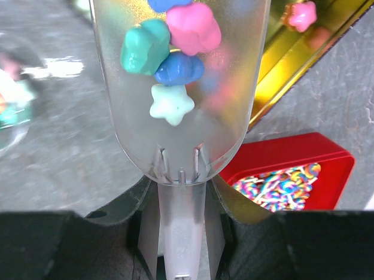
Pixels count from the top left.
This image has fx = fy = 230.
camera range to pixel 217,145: 9.6 cm.
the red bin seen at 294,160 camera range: 28.3 cm.
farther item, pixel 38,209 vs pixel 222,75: Pixel 38,209.
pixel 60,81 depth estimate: 21.7 cm.
